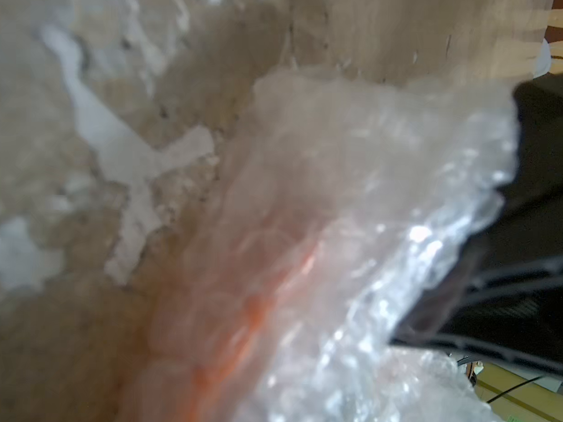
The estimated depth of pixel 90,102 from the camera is 1.7 inches.
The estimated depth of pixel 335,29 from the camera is 2.9 inches.
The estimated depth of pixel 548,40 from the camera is 18.4 inches.
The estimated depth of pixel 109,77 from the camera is 1.7 inches.
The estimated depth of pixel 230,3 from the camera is 2.1 inches.
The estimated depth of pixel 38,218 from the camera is 1.6 inches.
